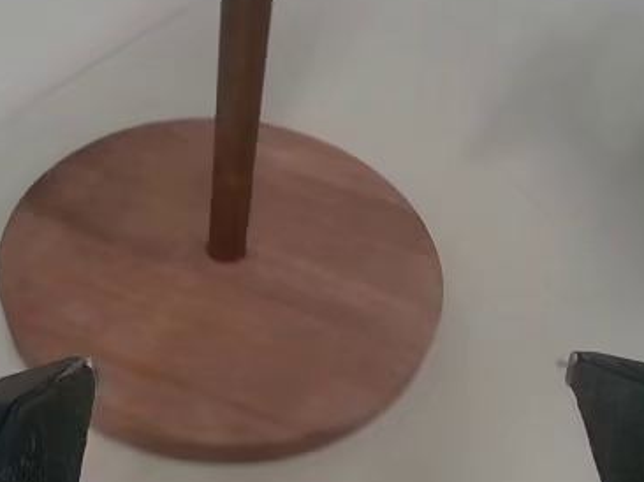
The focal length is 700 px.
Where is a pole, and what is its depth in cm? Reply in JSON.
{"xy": [256, 7], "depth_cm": 15.6}
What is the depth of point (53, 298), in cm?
20.1
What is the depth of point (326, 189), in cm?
24.6
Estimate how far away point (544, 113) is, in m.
0.311
